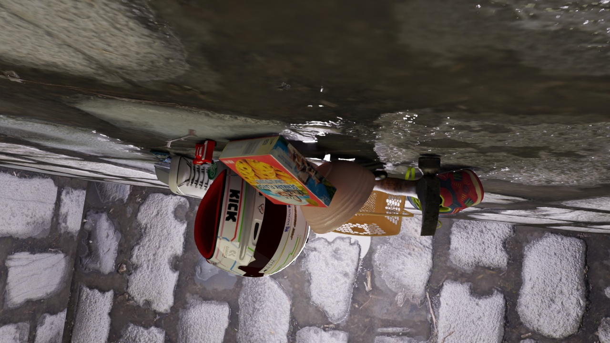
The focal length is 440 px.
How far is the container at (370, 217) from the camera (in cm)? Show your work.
Opposite edges: (333, 231), (413, 214)
Actual size ≈ 19.2 cm
Apparent size = sqrt((413 - 333)^2 + (231 - 214)^2) = 82 px
Depth = focal length * actual size / apparent size = 440 * 19.2 / 82 = 103.0 cm
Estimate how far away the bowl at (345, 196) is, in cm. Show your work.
Opposite edges: (352, 161), (321, 233)
Actual size ≈ 14.1 cm
Apparent size = sqrt((352 - 321)^2 + (233 - 161)^2) = 78 px
Depth = focal length * actual size / apparent size = 440 * 14.1 / 78 = 79.5 cm
